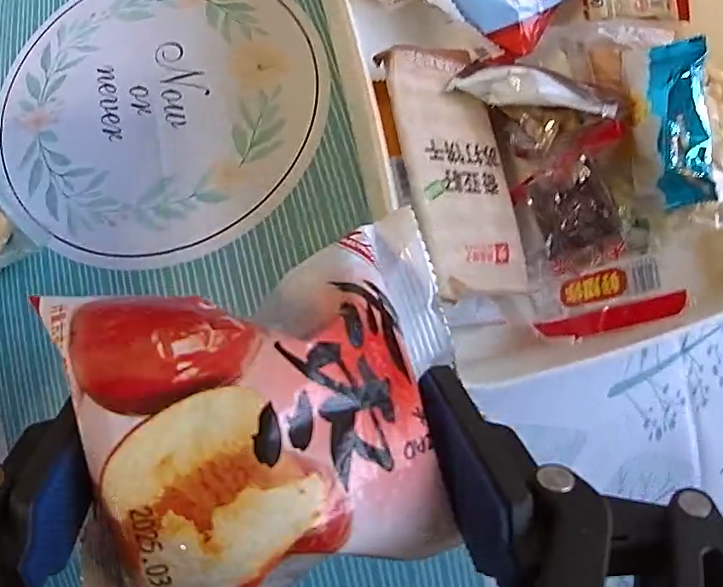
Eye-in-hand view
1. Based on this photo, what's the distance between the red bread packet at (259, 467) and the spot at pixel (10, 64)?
Roughly 0.315 m
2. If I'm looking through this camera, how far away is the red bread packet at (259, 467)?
Roughly 0.082 m
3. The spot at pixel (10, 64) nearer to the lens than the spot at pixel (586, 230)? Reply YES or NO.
NO
